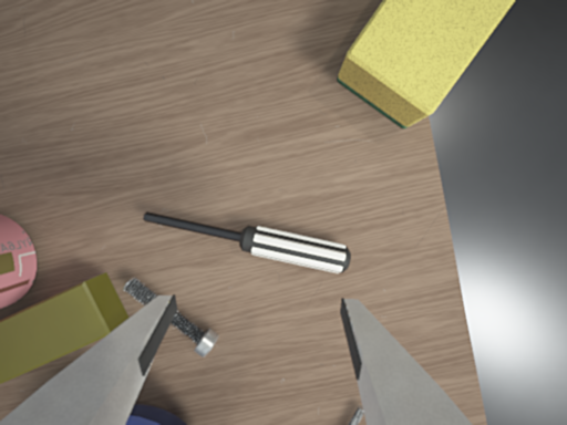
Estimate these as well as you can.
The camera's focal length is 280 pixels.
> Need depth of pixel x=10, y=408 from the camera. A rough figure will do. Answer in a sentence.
The z-distance from the camera to pixel x=10, y=408 is 23 centimetres.
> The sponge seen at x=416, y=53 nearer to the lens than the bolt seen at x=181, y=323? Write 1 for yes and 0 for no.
1
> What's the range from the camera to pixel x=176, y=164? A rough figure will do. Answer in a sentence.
The z-distance from the camera to pixel x=176, y=164 is 21 centimetres.
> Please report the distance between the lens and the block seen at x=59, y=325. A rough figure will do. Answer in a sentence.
The depth of the block seen at x=59, y=325 is 20 centimetres.
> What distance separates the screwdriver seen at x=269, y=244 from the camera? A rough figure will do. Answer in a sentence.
The screwdriver seen at x=269, y=244 lies at roughly 20 centimetres from the camera.
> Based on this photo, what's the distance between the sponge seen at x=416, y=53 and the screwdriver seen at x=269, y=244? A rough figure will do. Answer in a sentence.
The screwdriver seen at x=269, y=244 lies at a distance from the sponge seen at x=416, y=53 of about 15 centimetres.
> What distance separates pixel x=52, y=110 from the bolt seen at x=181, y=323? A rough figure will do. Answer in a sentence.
The real-world distance between pixel x=52, y=110 and the bolt seen at x=181, y=323 is approximately 19 centimetres.
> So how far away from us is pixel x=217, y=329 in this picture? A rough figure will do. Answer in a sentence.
Pixel x=217, y=329 sits 22 centimetres from the camera.
